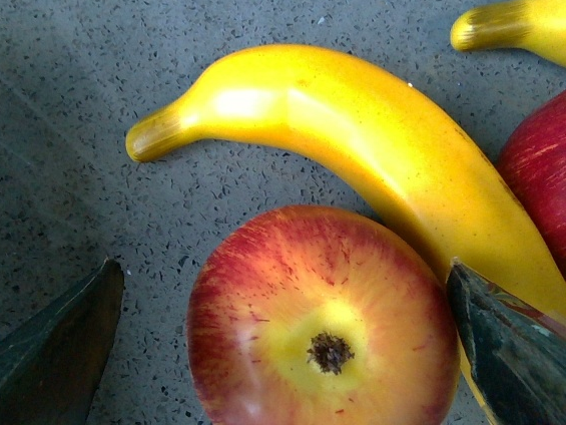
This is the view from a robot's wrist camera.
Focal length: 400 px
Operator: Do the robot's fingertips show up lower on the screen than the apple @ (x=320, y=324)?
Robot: No
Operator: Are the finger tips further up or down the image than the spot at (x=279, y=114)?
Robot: Down
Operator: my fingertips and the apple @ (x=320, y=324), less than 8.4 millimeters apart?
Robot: No
